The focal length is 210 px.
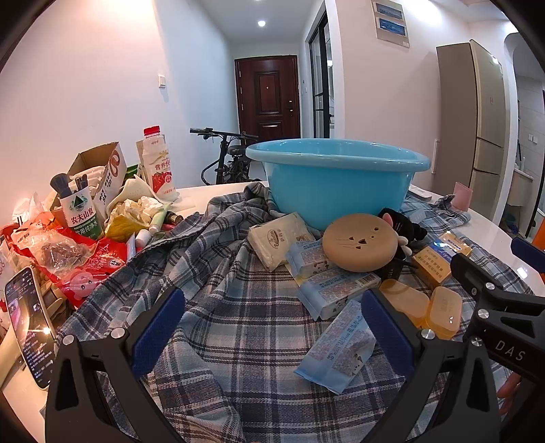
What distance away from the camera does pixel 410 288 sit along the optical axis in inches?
6.84

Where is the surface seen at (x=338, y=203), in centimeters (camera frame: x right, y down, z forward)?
(8.1, -2.9, 24.1)

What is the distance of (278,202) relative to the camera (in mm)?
315

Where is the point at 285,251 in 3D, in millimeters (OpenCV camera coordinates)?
(17, 29, 245)

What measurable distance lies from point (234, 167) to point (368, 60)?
145.9cm

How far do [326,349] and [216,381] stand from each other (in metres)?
0.084

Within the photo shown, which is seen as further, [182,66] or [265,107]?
[265,107]

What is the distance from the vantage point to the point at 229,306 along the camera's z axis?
199 millimetres

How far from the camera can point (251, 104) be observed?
3.430 meters

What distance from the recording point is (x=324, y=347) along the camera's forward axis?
0.135m

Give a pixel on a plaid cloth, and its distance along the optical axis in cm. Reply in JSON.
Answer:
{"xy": [239, 324], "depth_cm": 18.0}

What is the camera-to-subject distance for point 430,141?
4.353 ft

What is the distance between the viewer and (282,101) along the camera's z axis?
11.116 feet

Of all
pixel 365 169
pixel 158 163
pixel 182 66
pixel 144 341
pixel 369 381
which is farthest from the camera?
pixel 182 66

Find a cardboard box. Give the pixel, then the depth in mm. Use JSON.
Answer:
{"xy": [98, 170], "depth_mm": 329}

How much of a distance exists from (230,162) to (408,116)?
160.1 centimetres

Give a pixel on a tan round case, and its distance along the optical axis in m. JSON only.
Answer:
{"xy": [360, 242], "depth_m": 0.199}

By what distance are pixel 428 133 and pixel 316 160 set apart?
1866 millimetres

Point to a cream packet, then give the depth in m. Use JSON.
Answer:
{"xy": [279, 238], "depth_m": 0.253}

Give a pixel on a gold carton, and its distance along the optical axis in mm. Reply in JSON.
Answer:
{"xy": [438, 259], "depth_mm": 192}

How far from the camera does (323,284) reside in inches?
7.57

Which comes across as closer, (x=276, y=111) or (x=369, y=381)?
(x=369, y=381)

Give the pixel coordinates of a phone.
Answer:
[28, 324]
